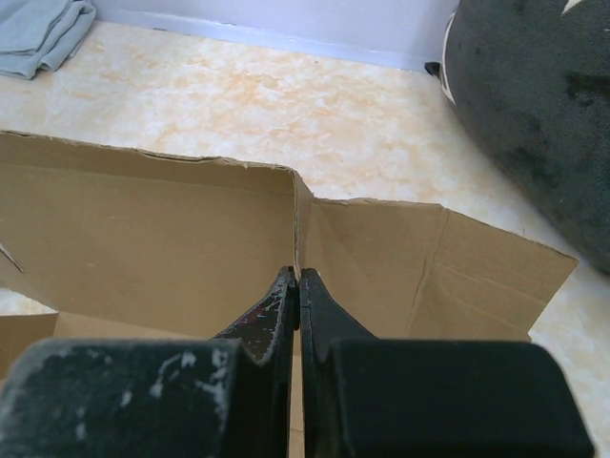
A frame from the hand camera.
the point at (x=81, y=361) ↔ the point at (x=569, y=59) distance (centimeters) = 35.3
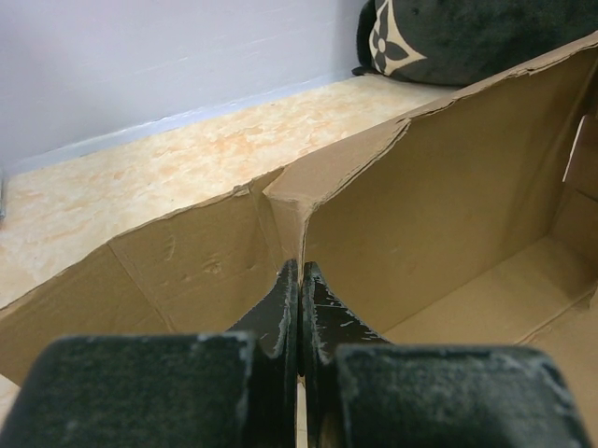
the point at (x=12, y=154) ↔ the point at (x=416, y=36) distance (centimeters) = 63.0
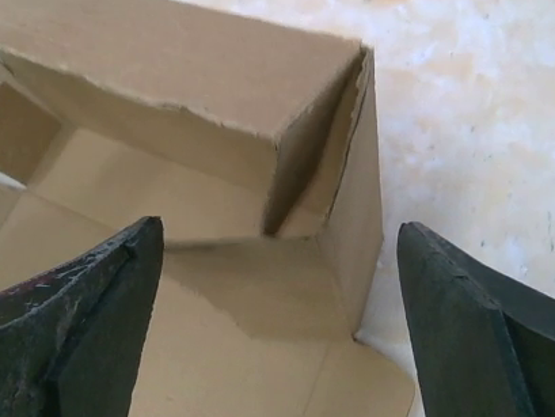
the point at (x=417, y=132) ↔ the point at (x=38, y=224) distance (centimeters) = 27.0
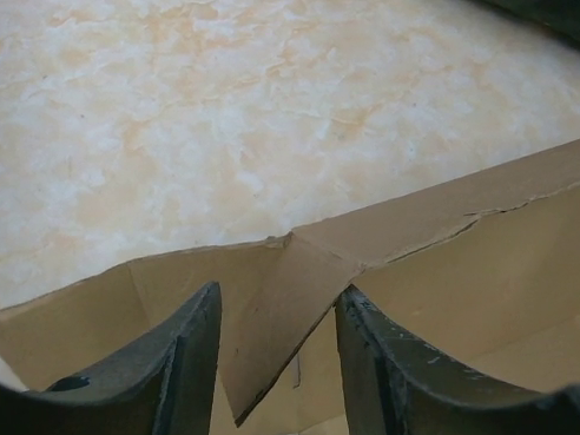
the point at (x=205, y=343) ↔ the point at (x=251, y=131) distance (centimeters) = 31.9
